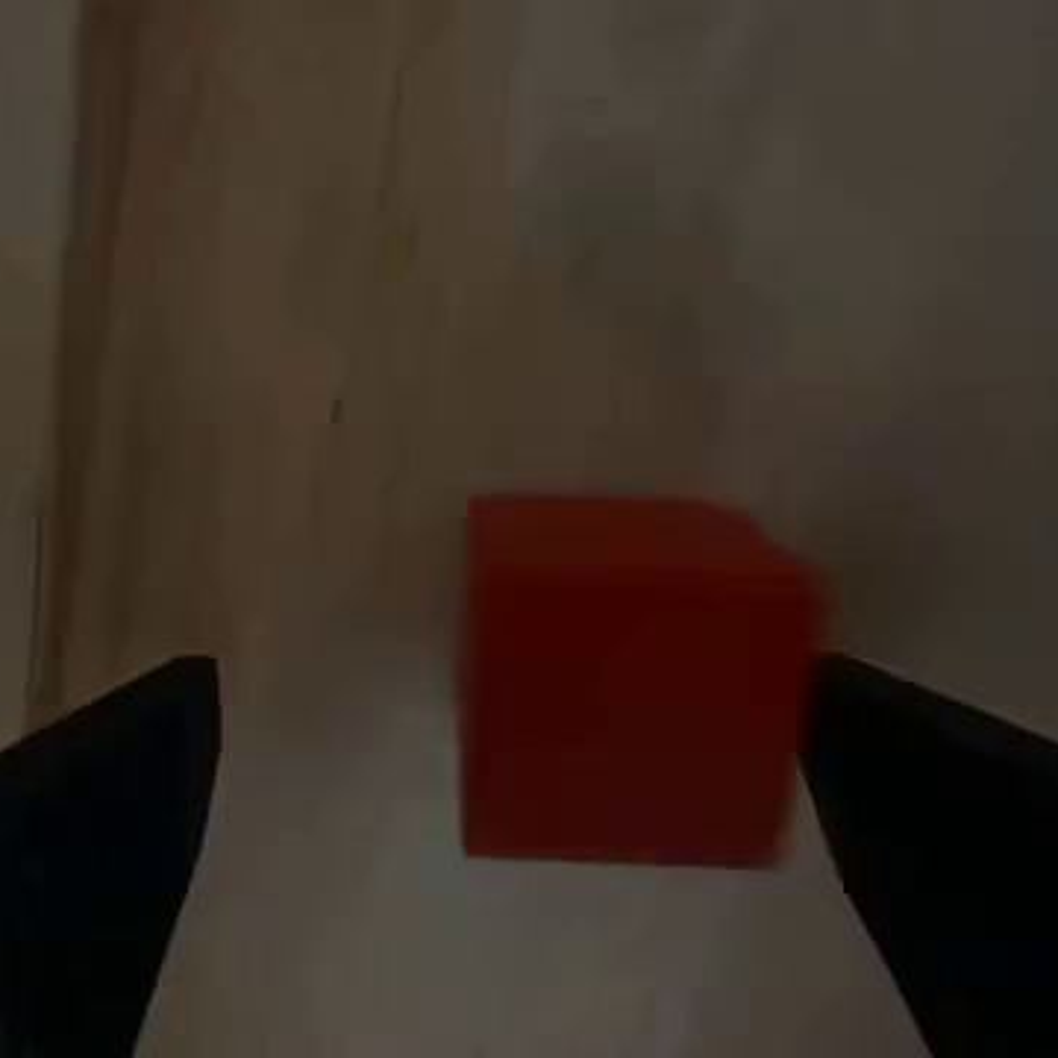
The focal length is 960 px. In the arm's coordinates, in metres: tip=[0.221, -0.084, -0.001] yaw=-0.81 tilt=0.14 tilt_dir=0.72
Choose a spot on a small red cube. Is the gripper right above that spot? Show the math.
Small red cube: at (627, 677)
Where the gripper would land: (515, 704)
Gap right in the picture ~ 0.007 m
Gap up in the picture ~ 0.014 m
Picture right, in the arm's axes = (cos(yaw), sin(yaw)) = (cos(-0.81), sin(-0.81)) = (0.689, -0.724)
Picture up, in the arm's axes = (-sin(yaw), cos(yaw)) = (0.724, 0.689)
Move = gap right * picture right + gap up * picture up = 0.007 * (0.689, -0.724) + 0.014 * (0.724, 0.689) = (0.015, 0.005) m
Goal = tip + move = (0.221, -0.084) + (0.015, 0.005) = (0.236, -0.079) m
Distance to move = sqrt(0.015**2 + 0.005**2) = 0.016 m
Lined up (within 0.02 m)? 0.016 < 0.02, so yes
